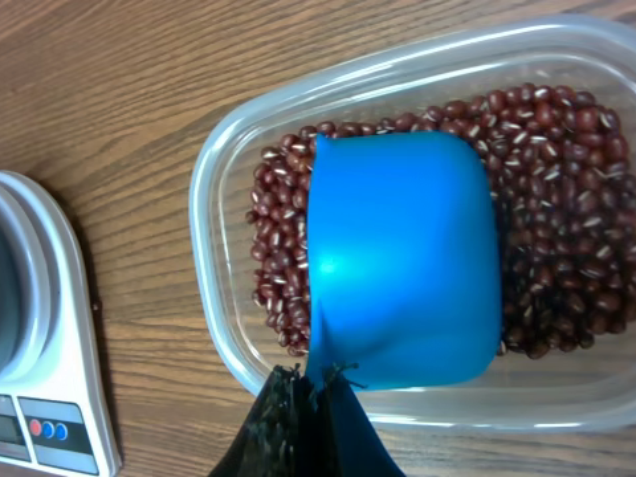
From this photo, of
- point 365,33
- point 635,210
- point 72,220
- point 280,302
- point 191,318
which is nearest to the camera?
point 635,210

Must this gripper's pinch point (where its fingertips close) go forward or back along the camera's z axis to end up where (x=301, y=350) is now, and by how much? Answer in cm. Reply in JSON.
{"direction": "forward", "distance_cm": 8.1}

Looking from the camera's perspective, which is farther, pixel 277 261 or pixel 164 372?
pixel 164 372

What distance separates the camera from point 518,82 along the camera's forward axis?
5.29 inches

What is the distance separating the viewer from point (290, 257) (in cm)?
17.6

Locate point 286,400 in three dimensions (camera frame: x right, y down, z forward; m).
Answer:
(-0.005, 0.028, 0.075)

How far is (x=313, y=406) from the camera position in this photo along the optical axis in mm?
77

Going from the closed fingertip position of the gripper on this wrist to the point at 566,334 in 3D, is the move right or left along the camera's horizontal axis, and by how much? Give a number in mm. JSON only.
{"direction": "right", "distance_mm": 81}

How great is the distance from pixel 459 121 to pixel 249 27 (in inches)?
5.36

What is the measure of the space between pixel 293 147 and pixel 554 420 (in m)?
0.124

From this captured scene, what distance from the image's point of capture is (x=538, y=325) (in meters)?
0.143

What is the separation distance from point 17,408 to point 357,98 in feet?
1.101

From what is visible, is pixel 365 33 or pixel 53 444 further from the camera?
pixel 53 444

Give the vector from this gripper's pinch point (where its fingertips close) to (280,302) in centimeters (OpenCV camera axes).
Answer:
(-1.5, -0.8, 8.2)

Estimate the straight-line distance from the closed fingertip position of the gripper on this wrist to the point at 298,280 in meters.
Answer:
0.082

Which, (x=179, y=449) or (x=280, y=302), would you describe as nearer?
(x=280, y=302)

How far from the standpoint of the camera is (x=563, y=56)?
0.381 feet

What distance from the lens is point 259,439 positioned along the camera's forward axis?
0.208 feet

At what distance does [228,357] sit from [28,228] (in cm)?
18.8

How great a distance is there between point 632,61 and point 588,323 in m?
0.077

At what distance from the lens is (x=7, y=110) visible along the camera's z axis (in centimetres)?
31.6

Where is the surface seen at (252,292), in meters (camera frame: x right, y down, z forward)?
(-0.027, 0.022, 0.177)

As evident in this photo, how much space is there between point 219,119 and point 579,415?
211 millimetres

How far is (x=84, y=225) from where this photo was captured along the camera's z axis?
0.294 metres

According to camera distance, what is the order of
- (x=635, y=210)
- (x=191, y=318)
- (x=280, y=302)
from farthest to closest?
(x=191, y=318), (x=280, y=302), (x=635, y=210)

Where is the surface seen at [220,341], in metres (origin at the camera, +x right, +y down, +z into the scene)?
(-0.037, 0.039, 0.162)

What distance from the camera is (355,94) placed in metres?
0.141
